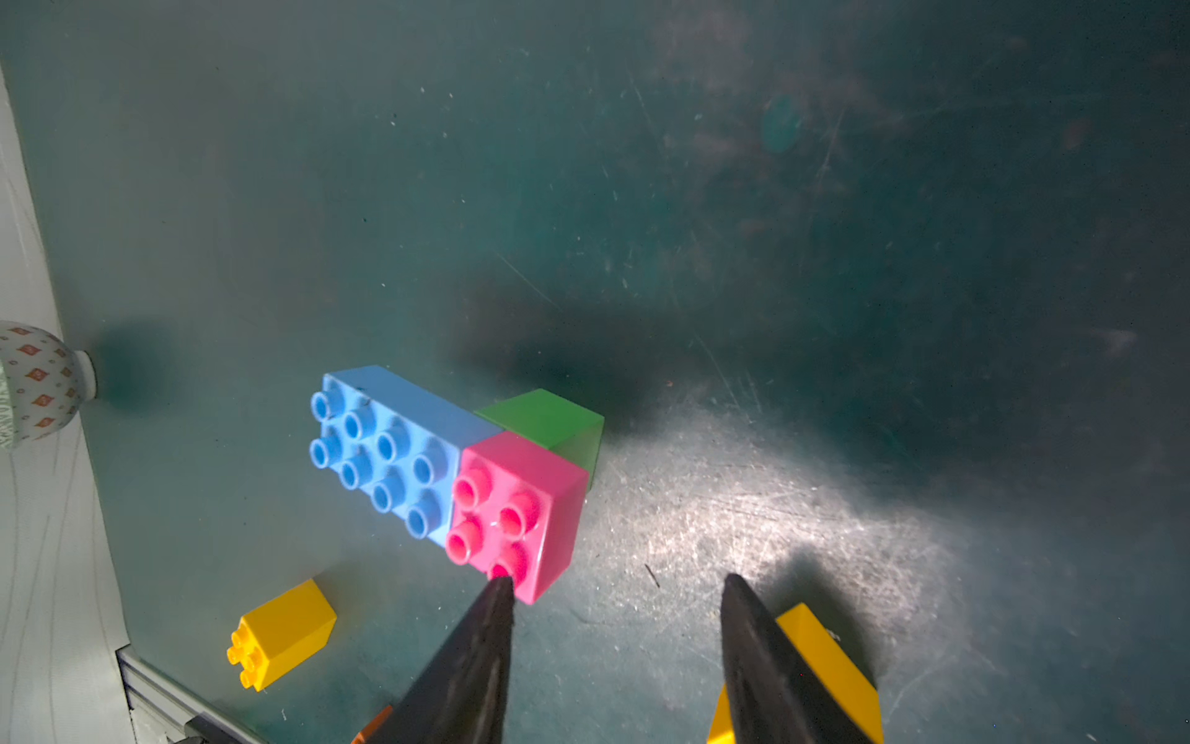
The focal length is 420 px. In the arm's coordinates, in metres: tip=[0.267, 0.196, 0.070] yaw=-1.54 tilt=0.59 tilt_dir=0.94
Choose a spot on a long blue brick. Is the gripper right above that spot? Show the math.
Long blue brick: at (394, 440)
Spot straight below the gripper: (689, 496)
Error right in the picture ≈ -0.071 m
Error up in the picture ≈ 0.026 m
Picture right, in the arm's axes = (cos(yaw), sin(yaw)) = (cos(-1.54), sin(-1.54)) = (0.031, -1.000)
Picture up, in the arm's axes = (-sin(yaw), cos(yaw)) = (1.000, 0.031)
Move = error right × picture right + error up × picture up = -0.071 × (0.031, -1.000) + 0.026 × (1.000, 0.031) = (0.024, 0.072) m
Goal = tip + move = (0.267, 0.196) + (0.024, 0.072) = (0.291, 0.268) m
Distance to move = √(0.024² + 0.072²) = 0.076 m
Lined up (within 0.02 m)? 0.076 ≥ 0.02, so no
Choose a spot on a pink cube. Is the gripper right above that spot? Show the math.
Pink cube: at (518, 491)
Spot straight below the gripper: (689, 496)
Error right in the picture ≈ -0.029 m
Error up in the picture ≈ 0.017 m
Picture right, in the arm's axes = (cos(yaw), sin(yaw)) = (cos(-1.54), sin(-1.54)) = (0.031, -1.000)
Picture up, in the arm's axes = (-sin(yaw), cos(yaw)) = (1.000, 0.031)
Move = error right × picture right + error up × picture up = -0.029 × (0.031, -1.000) + 0.017 × (1.000, 0.031) = (0.016, 0.030) m
Goal = tip + move = (0.267, 0.196) + (0.016, 0.030) = (0.283, 0.226) m
Distance to move = √(0.016² + 0.030²) = 0.034 m
Lined up (within 0.02 m)? 0.034 ≥ 0.02, so no
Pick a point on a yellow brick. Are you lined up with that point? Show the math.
Yellow brick: at (282, 631)
Spot straight below the gripper: (689, 496)
Error right in the picture ≈ -0.243 m
Error up in the picture ≈ -0.120 m
Picture right, in the arm's axes = (cos(yaw), sin(yaw)) = (cos(-1.54), sin(-1.54)) = (0.031, -1.000)
Picture up, in the arm's axes = (-sin(yaw), cos(yaw)) = (1.000, 0.031)
Move = error right × picture right + error up × picture up = -0.243 × (0.031, -1.000) + (-0.120) × (1.000, 0.031) = (-0.128, 0.239) m
Goal = tip + move = (0.267, 0.196) + (-0.128, 0.239) = (0.139, 0.435) m
Distance to move = √((-0.128)² + 0.239²) = 0.271 m
Lined up (within 0.02 m)? 0.271 ≥ 0.02, so no
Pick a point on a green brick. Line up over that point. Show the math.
Green brick: at (539, 414)
Spot straight below the gripper: (689, 496)
Error right in the picture ≈ -0.050 m
Error up in the picture ≈ 0.027 m
Picture right, in the arm's axes = (cos(yaw), sin(yaw)) = (cos(-1.54), sin(-1.54)) = (0.031, -1.000)
Picture up, in the arm's axes = (-sin(yaw), cos(yaw)) = (1.000, 0.031)
Move = error right × picture right + error up × picture up = -0.050 × (0.031, -1.000) + 0.027 × (1.000, 0.031) = (0.025, 0.051) m
Goal = tip + move = (0.267, 0.196) + (0.025, 0.051) = (0.292, 0.247) m
Distance to move = √(0.025² + 0.051²) = 0.057 m
Lined up to begin with (within 0.02 m)? 0.057 ≥ 0.02, so no
